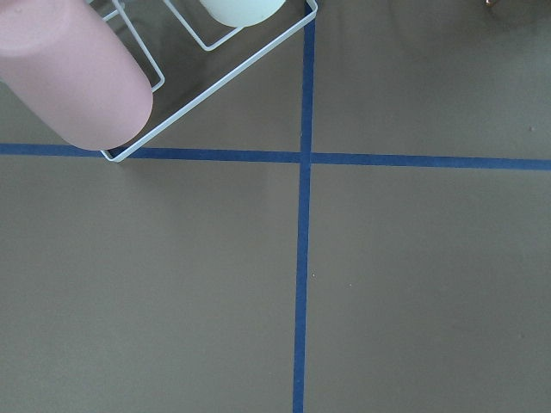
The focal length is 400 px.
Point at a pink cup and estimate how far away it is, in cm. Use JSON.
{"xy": [65, 64], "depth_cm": 21.7}
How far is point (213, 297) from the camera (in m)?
0.37
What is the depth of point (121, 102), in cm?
26.5
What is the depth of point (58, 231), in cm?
36.3
